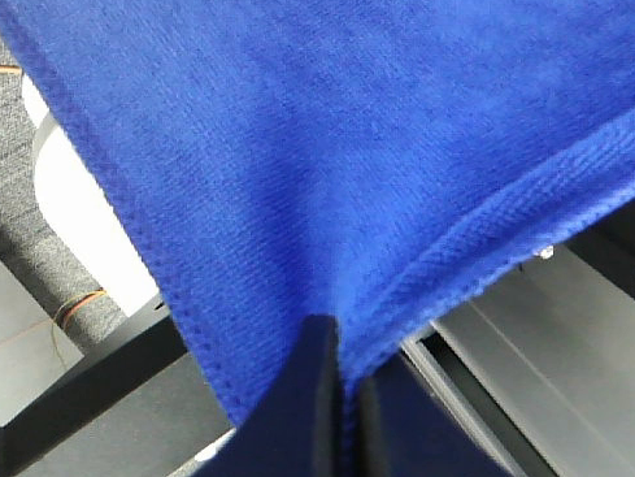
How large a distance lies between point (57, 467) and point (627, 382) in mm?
258

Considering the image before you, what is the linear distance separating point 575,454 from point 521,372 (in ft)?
0.16

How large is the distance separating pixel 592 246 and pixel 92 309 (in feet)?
3.19

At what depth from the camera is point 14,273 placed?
100.5cm

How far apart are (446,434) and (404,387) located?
0.042 ft

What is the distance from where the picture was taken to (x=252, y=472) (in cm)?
7.2

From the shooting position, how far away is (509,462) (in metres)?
0.34

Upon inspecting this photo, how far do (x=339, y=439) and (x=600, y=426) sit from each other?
0.848 feet

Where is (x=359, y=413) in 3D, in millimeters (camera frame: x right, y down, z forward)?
(6, 23, 88)

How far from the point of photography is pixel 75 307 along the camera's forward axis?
1073 millimetres

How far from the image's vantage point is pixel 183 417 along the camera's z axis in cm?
29.5

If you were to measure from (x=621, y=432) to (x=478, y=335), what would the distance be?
0.09 m

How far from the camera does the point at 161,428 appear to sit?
28.8 centimetres

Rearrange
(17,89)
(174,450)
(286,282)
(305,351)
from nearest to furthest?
1. (305,351)
2. (286,282)
3. (174,450)
4. (17,89)

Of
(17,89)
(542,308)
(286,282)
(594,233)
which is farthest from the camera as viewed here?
(17,89)

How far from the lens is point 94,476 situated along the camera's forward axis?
273 mm

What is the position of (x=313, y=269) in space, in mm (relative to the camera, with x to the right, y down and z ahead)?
(-1, 6, 125)

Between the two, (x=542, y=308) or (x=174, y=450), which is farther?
(x=542, y=308)

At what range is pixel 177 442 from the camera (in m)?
0.30

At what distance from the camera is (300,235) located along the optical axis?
0.428 ft

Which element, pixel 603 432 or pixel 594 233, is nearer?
pixel 594 233

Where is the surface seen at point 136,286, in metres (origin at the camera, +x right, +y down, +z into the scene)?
(-0.135, 0.036, 0.491)

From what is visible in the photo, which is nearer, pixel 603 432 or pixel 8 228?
pixel 603 432
